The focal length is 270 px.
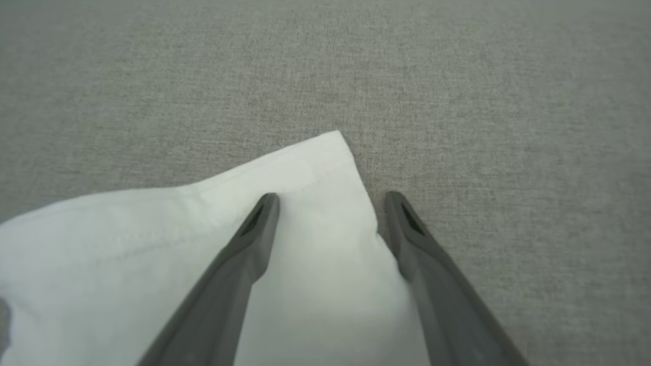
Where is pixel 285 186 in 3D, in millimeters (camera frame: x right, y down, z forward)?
(-16, 1, 103)

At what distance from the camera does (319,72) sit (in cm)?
11.7

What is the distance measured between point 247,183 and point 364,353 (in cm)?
7.1

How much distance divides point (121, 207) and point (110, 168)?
0.059 feet

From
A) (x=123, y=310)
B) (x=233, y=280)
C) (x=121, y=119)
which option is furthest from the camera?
(x=121, y=119)

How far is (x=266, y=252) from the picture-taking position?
8.3 centimetres

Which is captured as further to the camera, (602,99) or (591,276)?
(602,99)

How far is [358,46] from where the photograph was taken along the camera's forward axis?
0.123 metres

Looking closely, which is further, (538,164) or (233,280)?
(538,164)

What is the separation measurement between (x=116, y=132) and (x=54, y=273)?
0.188 ft

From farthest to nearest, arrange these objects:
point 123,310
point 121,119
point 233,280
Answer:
point 121,119 → point 123,310 → point 233,280

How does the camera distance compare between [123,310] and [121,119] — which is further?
[121,119]

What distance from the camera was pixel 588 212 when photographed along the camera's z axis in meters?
0.097

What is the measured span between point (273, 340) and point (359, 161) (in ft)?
0.226

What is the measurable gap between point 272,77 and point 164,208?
0.070m

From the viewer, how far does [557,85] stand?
0.115m

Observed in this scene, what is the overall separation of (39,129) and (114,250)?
71 millimetres

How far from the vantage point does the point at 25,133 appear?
0.107 meters

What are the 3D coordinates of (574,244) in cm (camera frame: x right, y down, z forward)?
(8.9, 2.2, 9.4)

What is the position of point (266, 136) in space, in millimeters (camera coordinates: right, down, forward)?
(-24, -18, 106)

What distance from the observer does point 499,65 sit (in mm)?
118

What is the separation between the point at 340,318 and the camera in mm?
88

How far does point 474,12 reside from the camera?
0.131 meters
